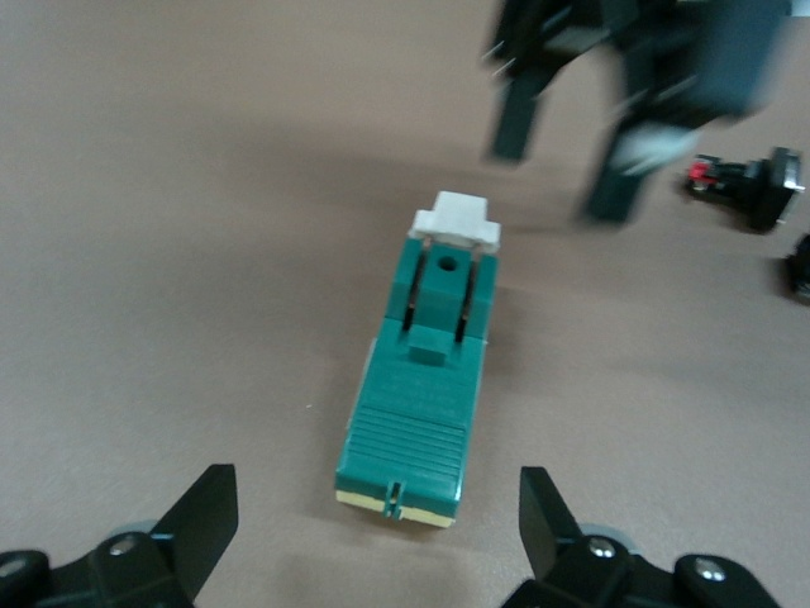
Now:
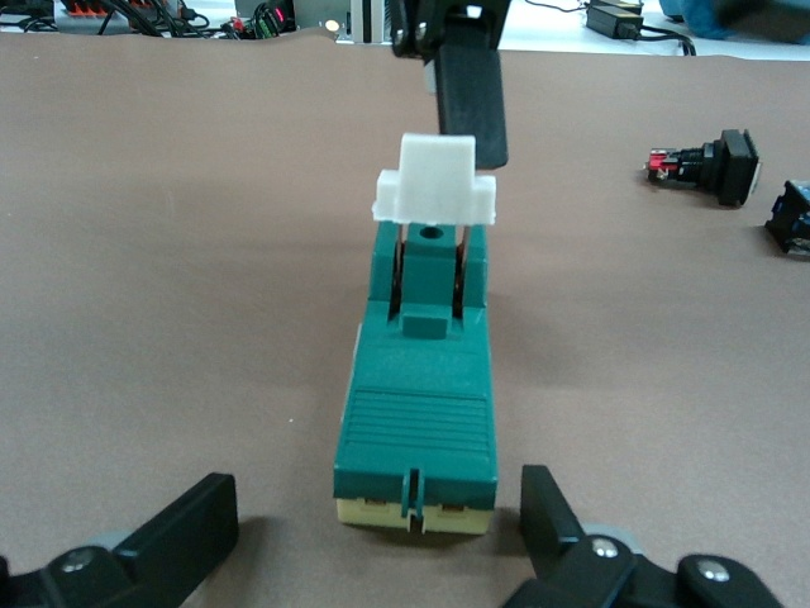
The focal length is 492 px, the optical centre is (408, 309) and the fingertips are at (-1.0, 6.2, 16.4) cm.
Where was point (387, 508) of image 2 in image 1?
[375, 501]
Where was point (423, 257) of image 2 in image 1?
[436, 288]
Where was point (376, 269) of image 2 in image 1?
[395, 293]
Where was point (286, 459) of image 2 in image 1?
[302, 440]
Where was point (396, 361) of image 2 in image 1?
[398, 383]
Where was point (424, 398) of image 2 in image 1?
[415, 421]
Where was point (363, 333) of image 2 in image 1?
[376, 351]
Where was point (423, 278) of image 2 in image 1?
[434, 306]
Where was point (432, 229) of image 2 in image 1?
[449, 260]
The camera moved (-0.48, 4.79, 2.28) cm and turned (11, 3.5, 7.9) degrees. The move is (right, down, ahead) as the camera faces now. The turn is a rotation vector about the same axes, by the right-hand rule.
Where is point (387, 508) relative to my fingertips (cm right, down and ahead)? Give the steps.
Same point in image 1: (375, 501)
Lens distortion: small
Without the rotation = (375, 501) rotated by (-11, -3.5, -7.9) degrees = (376, 627)
Disparity in y = 627 - 508 = 119 px
Pixels from centre = 627 - 309 = 318 px
Depth = (focal length * move down - pixels from centre * move ahead) / disparity = (492 * 4.79 - 318 * 2.28) / 119 = (2356.68 - 725.04) / 119 = 1631.64 / 119 = 13.7 cm
Right of the camera = (x - centre x) * depth / focal length = (387 - 408) * 13.7 / 492 = -0.6 cm
Down from the camera = (y - centre y) * depth / focal length = (508 - 309) * 13.7 / 492 = 5.5 cm
Offset = (right, down, depth) - fingertips = (-0.6, 5.5, 13.7) - (-1.0, 6.2, 16.4) = (0.4, -0.7, -2.7) cm
Would closing now pinch that exact spot? maybe
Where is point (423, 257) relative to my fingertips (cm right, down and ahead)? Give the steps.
Same point in image 1: (436, 288)
Lens distortion: small
Without the rotation = (436, 288) rotated by (-11, -3.5, -7.9) degrees = (409, 381)
Disparity in y = 381 - 257 = 124 px
Pixels from centre = 381 - 309 = 72 px
Depth = (focal length * move down - pixels from centre * move ahead) / disparity = (492 * 4.79 - 72 * 2.28) / 124 = (2356.68 - 164.16) / 124 = 2192.52 / 124 = 17.7 cm
Right of the camera = (x - centre x) * depth / focal length = (423 - 408) * 17.7 / 492 = 0.5 cm
Down from the camera = (y - centre y) * depth / focal length = (257 - 309) * 17.7 / 492 = -1.9 cm
Offset = (right, down, depth) - fingertips = (0.5, -1.9, 17.7) - (-1.0, 6.2, 16.4) = (1.5, -8.1, 1.3) cm
Would closing now pinch that exact spot? no
